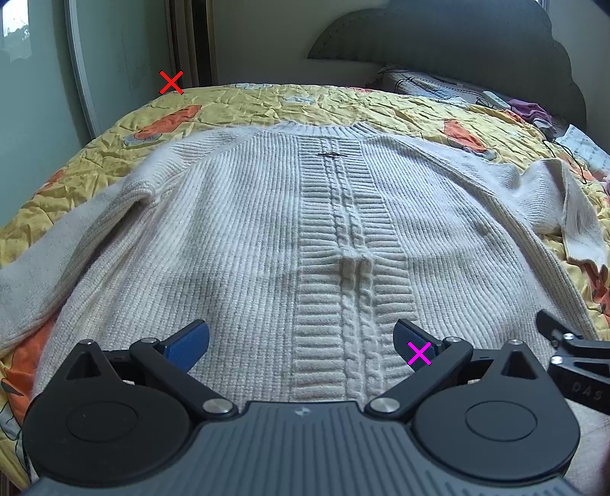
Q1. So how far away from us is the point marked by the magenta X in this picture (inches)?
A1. 4.3 inches.

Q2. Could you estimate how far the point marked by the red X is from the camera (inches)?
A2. 49.5 inches.

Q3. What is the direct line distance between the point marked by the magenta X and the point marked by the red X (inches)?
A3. 67.2 inches.

